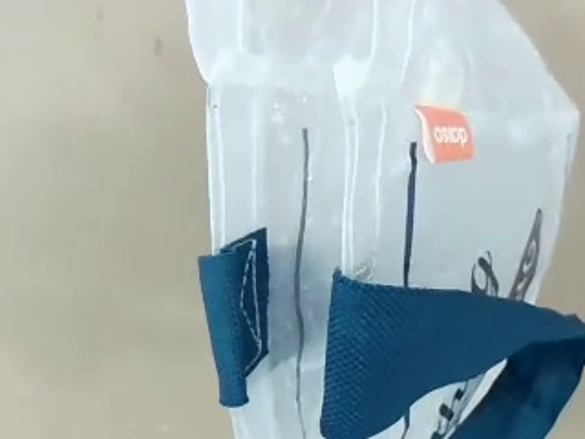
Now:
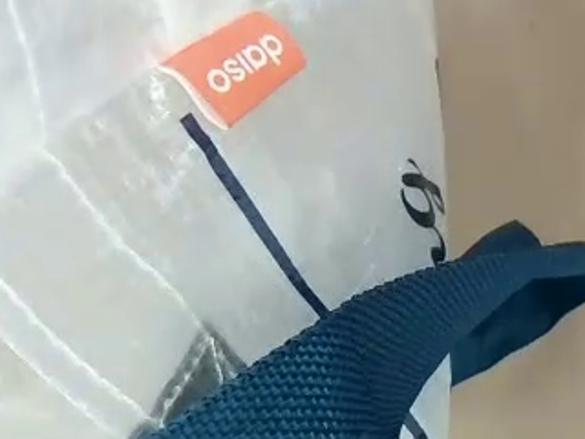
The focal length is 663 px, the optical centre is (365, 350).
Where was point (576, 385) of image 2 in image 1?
out of view
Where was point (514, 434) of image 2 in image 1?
out of view
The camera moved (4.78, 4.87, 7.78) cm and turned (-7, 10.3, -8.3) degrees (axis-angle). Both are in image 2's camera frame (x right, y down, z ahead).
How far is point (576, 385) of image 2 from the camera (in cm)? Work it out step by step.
Match in image 1: out of view, so can't triangulate
Depth by eye ~ 40.0 cm
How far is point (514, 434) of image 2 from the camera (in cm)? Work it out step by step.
Match in image 1: out of view, so can't triangulate
Depth by eye ~ 42.0 cm
